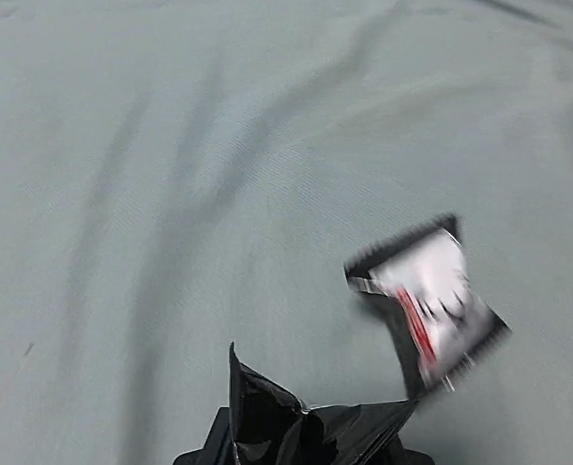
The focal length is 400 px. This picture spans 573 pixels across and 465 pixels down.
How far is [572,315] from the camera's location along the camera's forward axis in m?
0.167

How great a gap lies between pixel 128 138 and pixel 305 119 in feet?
0.336

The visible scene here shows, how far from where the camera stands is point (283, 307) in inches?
6.71

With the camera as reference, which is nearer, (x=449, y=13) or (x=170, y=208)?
(x=170, y=208)

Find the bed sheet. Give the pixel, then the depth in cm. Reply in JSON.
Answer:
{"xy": [244, 130], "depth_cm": 22.1}

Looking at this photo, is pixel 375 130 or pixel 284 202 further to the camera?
pixel 375 130

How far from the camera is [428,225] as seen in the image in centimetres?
19.1

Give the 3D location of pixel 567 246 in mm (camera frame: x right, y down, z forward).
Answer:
(155, 0, 186)

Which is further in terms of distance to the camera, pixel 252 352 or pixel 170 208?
pixel 170 208

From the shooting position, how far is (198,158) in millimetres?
211

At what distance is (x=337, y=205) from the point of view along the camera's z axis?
195mm

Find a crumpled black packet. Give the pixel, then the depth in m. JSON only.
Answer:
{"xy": [309, 456], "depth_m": 0.085}

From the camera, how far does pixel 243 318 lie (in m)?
0.168

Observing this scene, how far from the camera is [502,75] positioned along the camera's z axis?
0.257 metres

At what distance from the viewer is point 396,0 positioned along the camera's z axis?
1.004 feet

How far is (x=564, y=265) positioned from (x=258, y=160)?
17.2 centimetres

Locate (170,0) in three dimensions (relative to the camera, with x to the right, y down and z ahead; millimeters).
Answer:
(-104, -214, 314)

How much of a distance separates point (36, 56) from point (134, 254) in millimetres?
256

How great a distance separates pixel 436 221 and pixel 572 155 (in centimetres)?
13.0
